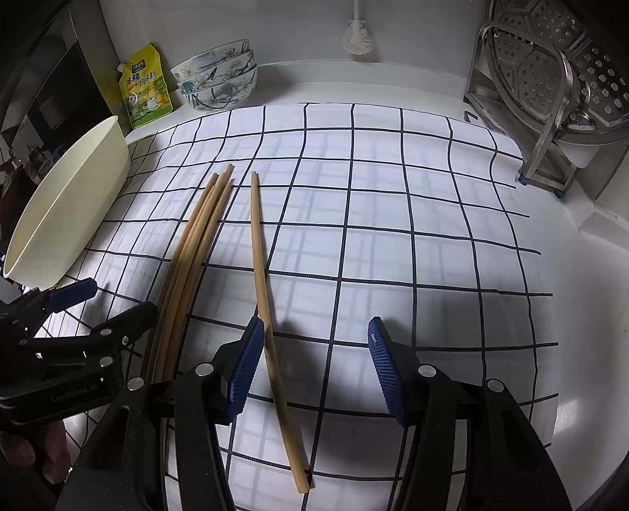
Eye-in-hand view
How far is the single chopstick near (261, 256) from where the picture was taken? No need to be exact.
Roughly 6 inches
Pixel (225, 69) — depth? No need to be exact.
Roughly 8 inches
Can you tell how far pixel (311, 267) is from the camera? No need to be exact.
Roughly 6 inches
